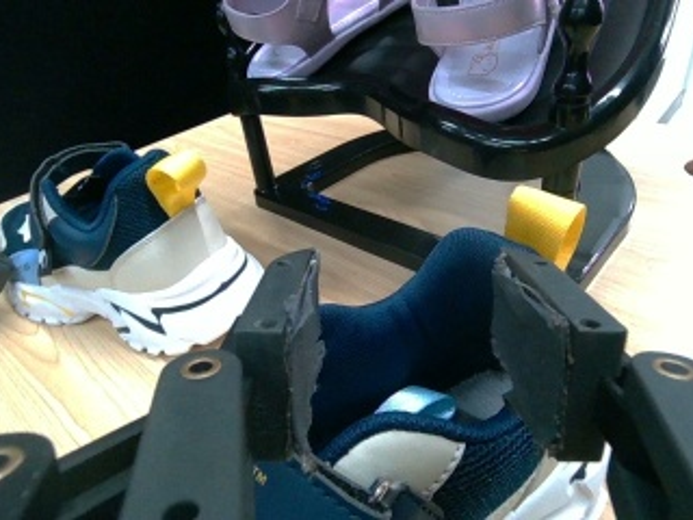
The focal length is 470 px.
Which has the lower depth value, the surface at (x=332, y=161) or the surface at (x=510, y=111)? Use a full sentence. Comparing the surface at (x=332, y=161) and the surface at (x=510, y=111), the smaller distance from the camera belongs to the surface at (x=510, y=111).
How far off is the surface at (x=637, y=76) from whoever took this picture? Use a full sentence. In camera coordinates, the surface at (x=637, y=76) has a depth of 19.9 cm.
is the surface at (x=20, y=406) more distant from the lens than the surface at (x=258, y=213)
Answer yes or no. no
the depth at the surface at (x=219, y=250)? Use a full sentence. The camera sees the surface at (x=219, y=250) at a depth of 28.0 cm.
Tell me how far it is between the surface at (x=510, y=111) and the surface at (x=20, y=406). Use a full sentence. In the real scene, the surface at (x=510, y=111) and the surface at (x=20, y=406) are separated by 29.1 cm, point to point.
